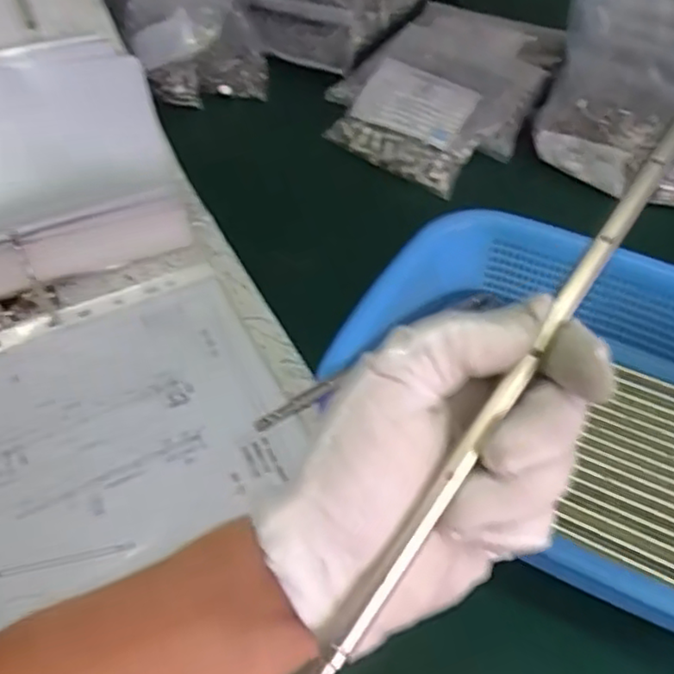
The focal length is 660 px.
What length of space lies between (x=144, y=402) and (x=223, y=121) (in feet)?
1.12

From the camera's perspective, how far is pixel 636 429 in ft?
1.32

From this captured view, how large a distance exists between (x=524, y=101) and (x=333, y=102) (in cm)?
17.9

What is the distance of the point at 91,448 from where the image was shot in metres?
0.42

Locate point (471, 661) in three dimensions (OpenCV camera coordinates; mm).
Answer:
(72, 171, 354)

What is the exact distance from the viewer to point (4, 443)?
42.2cm

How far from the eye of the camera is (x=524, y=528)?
0.20m

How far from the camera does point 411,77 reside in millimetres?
576

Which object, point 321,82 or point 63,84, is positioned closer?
point 63,84

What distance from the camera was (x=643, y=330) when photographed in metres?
0.42

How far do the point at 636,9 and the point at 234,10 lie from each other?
13.75 inches

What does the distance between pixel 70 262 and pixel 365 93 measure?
0.29 m

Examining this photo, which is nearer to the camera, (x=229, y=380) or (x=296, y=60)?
(x=229, y=380)

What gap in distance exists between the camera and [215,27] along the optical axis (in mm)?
615

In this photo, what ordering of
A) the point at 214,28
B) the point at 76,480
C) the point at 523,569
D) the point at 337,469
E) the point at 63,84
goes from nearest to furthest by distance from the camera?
the point at 337,469 < the point at 523,569 < the point at 76,480 < the point at 63,84 < the point at 214,28

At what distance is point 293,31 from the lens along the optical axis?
26.13 inches

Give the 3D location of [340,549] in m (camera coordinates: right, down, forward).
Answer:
(0.002, 0.058, 0.186)

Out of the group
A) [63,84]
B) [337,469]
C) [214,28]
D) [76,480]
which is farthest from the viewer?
[214,28]

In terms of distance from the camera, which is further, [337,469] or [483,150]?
[483,150]

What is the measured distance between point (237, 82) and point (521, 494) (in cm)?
55.4

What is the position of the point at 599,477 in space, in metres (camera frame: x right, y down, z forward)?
(0.153, 0.081, 0.377)

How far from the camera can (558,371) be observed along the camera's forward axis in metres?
0.20

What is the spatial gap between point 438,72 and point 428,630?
0.45 meters
